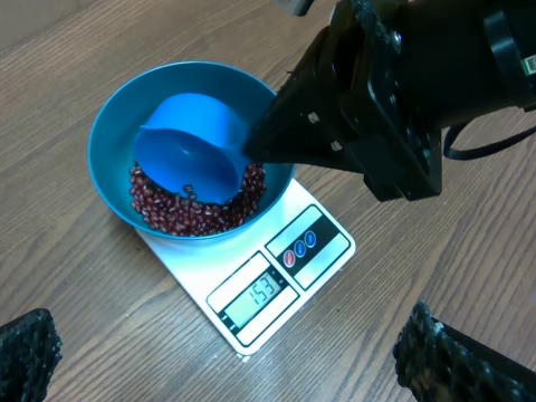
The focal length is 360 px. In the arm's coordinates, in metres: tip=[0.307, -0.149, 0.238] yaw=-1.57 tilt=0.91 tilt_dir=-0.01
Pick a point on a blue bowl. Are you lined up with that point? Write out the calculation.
Blue bowl: at (217, 79)
Where the gripper would land if lowered vertically: (226, 365)
Gap right in the image ≈ -0.015 m
Gap up in the image ≈ 0.238 m
Image right, in the arm's axes = (cos(yaw), sin(yaw)) = (cos(-1.57), sin(-1.57)) = (0.001, -1.000)
Image up, in the arm's axes = (-sin(yaw), cos(yaw)) = (1.000, 0.001)
Move = gap right * image right + gap up * image up = -0.015 * (0.001, -1.000) + 0.238 * (1.000, 0.001) = (0.238, 0.015) m
Target = tip + move = (0.307, -0.149) + (0.238, 0.015) = (0.545, -0.134) m
Length of the move = sqrt(0.238^2 + 0.015^2) = 0.238 m
Lined up (within 0.02 m)? 0.238 >= 0.02, so no
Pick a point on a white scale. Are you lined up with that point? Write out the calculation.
White scale: at (249, 274)
Where the gripper would land if lowered vertically: (226, 365)
Gap right in the image ≈ 0.019 m
Gap up in the image ≈ 0.076 m
Image right, in the arm's axes = (cos(yaw), sin(yaw)) = (cos(-1.57), sin(-1.57)) = (0.001, -1.000)
Image up, in the arm's axes = (-sin(yaw), cos(yaw)) = (1.000, 0.001)
Move = gap right * image right + gap up * image up = 0.019 * (0.001, -1.000) + 0.076 * (1.000, 0.001) = (0.076, -0.019) m
Target = tip + move = (0.307, -0.149) + (0.076, -0.019) = (0.383, -0.168) m
Length of the move = sqrt(0.076^2 + (-0.019)^2) = 0.078 m
Lined up (within 0.02 m)? 0.078 >= 0.02, so no
